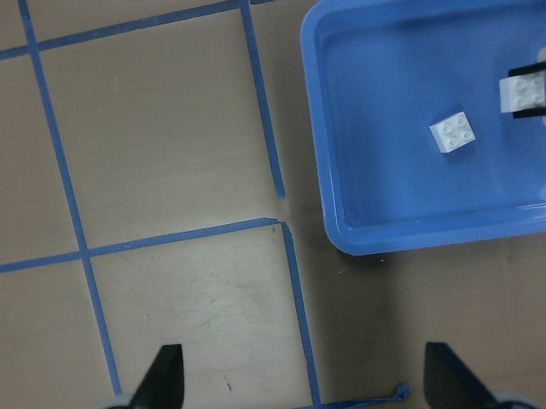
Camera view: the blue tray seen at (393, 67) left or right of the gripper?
Right
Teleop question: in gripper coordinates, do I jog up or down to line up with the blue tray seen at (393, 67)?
Up
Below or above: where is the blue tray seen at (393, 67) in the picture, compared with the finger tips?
Above
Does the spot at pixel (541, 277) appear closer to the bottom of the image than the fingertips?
No
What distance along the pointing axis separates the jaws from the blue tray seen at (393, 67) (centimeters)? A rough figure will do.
29 centimeters
